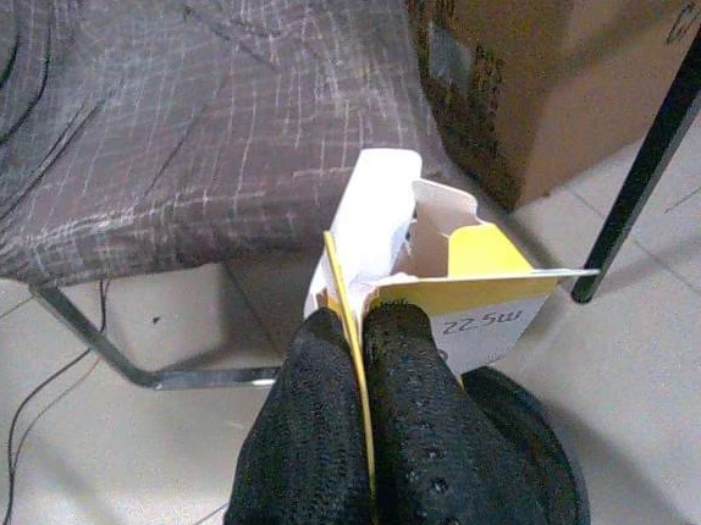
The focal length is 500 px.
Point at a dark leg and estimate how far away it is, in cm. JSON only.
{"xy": [680, 106], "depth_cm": 42.2}
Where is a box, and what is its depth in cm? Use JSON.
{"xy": [542, 86], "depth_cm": 57.4}
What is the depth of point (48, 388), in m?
0.819
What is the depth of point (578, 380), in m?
0.667
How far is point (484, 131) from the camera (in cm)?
73.0
